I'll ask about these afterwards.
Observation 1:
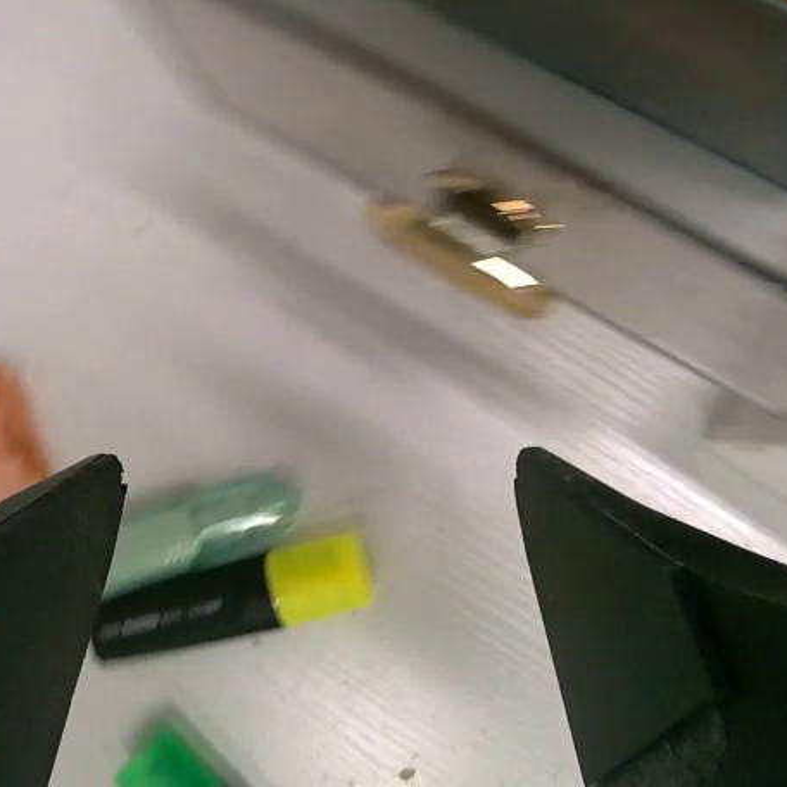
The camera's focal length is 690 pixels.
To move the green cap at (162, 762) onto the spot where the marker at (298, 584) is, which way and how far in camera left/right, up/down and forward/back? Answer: 4.7 centimeters right; 6.4 centimeters up; 0.4 centimeters back
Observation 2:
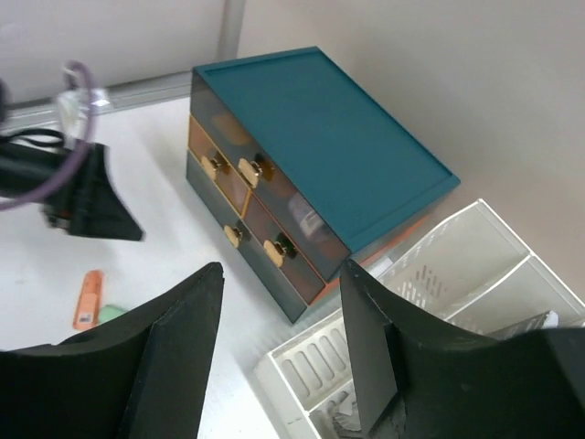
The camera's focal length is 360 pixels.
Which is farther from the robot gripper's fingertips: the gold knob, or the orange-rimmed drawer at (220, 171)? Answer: the orange-rimmed drawer
